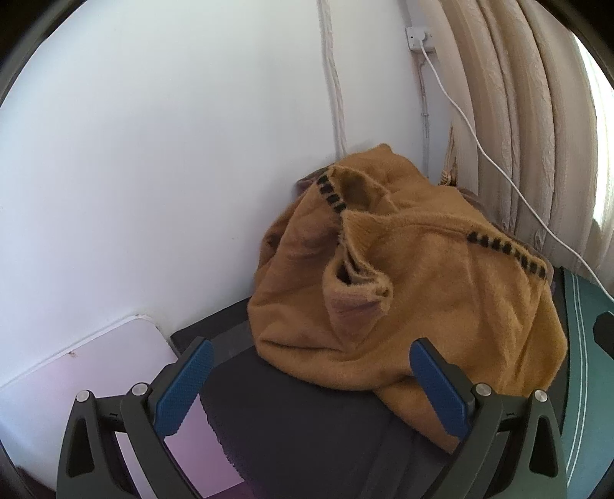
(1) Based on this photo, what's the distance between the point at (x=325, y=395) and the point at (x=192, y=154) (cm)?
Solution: roughly 34.3 cm
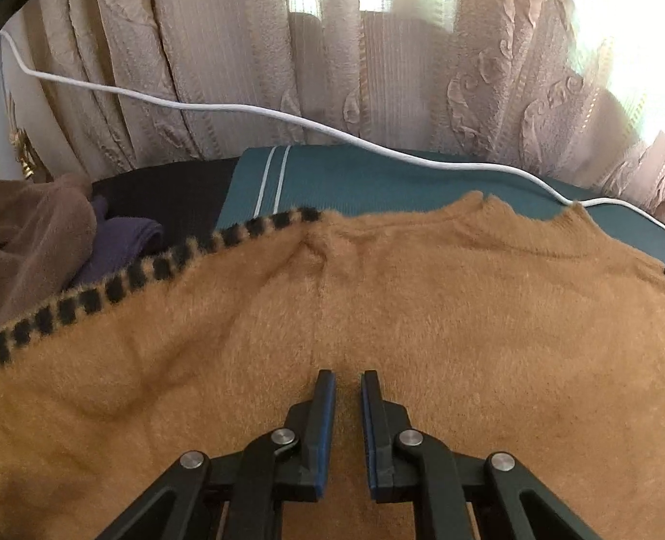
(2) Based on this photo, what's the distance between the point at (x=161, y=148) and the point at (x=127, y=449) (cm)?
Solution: roughly 32.3 cm
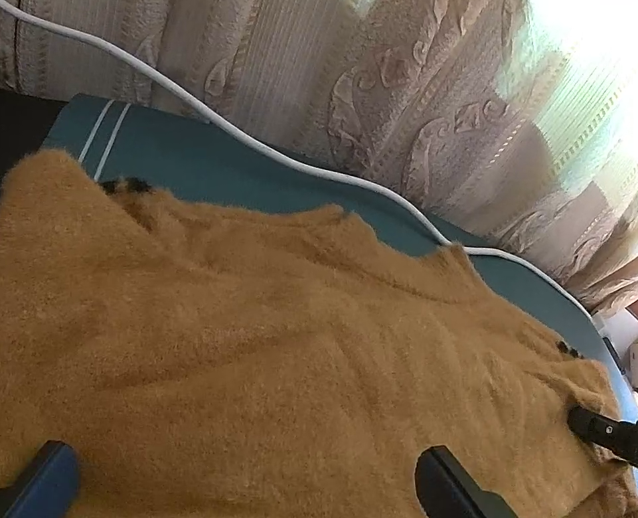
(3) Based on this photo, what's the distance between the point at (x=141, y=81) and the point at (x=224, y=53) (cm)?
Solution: roughly 7.6 cm
